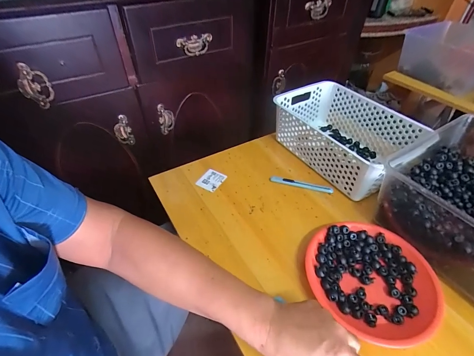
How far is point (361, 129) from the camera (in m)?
0.569
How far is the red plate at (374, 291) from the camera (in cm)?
42.4
